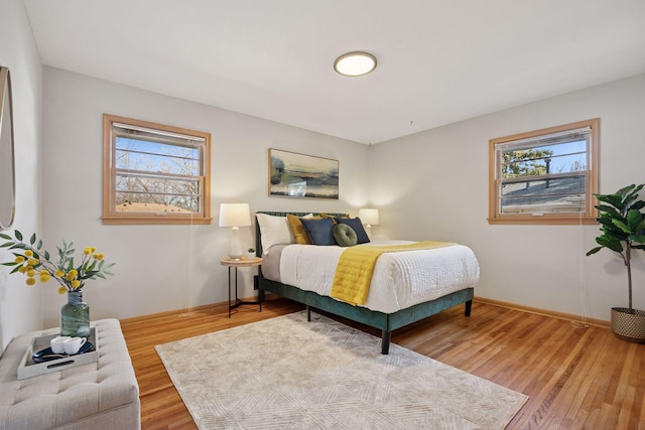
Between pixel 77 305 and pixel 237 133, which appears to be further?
pixel 237 133

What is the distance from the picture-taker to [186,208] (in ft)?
11.6

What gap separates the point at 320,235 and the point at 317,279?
776 millimetres

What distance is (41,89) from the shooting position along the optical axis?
2666 millimetres

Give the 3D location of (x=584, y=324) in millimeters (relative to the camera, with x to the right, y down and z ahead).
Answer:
(2786, 1170, 3111)

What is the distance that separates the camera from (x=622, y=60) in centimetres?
264

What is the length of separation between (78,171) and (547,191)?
513 centimetres

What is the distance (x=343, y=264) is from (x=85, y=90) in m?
3.07

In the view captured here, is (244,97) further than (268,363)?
Yes

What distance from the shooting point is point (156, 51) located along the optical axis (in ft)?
8.26

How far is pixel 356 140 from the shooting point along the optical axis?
531 cm

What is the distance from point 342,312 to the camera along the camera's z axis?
2729 mm

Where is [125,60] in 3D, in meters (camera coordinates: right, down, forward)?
(-1.79, -1.40, 2.65)

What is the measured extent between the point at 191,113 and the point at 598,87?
4548 millimetres

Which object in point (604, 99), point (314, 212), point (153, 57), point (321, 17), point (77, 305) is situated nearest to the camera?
point (77, 305)

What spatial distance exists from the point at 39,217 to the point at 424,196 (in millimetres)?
4608

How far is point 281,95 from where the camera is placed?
133 inches

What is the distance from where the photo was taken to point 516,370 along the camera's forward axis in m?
2.15

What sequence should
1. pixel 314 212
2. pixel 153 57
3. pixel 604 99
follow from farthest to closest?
pixel 314 212, pixel 604 99, pixel 153 57

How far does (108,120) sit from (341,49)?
8.05 feet

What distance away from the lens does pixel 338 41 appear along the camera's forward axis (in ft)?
7.72

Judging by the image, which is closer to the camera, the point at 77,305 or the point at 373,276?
the point at 77,305

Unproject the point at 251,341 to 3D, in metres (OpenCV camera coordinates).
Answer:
(-0.64, 1.14, 2.63)
